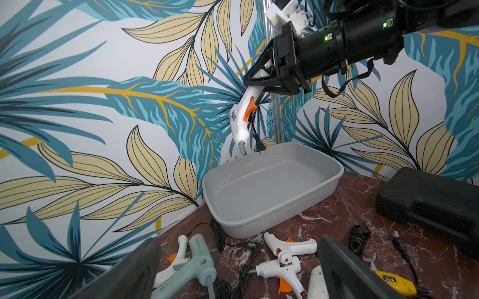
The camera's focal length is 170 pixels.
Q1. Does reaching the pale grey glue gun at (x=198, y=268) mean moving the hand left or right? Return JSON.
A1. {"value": "left"}

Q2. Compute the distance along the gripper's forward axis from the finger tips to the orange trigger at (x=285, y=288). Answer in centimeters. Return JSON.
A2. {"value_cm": 13.4}

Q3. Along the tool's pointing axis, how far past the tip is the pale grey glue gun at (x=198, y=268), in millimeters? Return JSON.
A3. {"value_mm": 165}

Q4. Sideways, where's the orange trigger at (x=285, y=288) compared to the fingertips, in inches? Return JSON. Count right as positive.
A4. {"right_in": 3.9}

